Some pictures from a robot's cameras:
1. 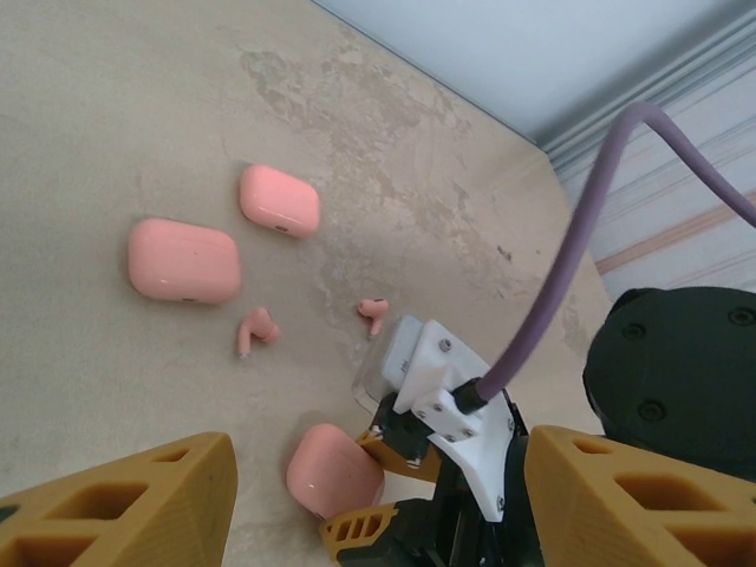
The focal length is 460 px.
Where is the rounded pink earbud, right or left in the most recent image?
left

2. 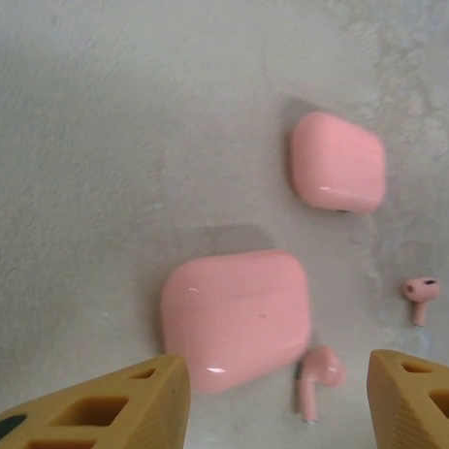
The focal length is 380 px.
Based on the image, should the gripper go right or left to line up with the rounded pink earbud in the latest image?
right

